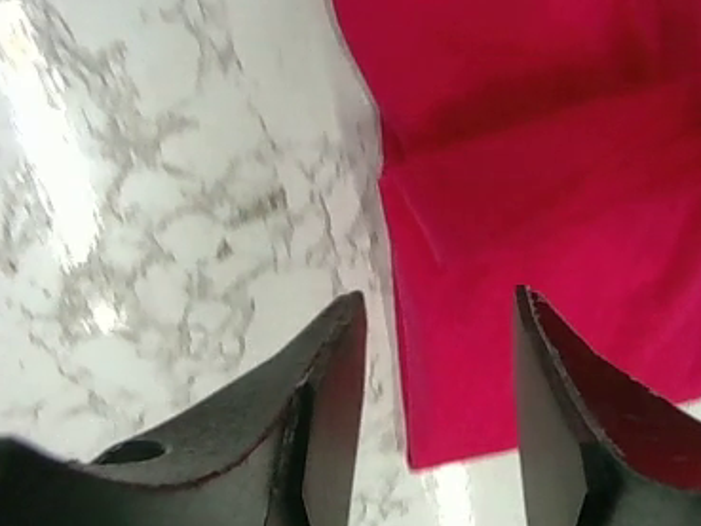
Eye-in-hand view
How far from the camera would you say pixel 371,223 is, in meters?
0.302 meters
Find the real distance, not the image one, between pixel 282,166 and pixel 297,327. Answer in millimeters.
71 millimeters
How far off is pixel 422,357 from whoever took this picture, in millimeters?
313 millimeters
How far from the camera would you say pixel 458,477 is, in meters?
0.375 meters
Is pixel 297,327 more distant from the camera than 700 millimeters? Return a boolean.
False
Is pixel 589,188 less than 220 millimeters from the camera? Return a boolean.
False
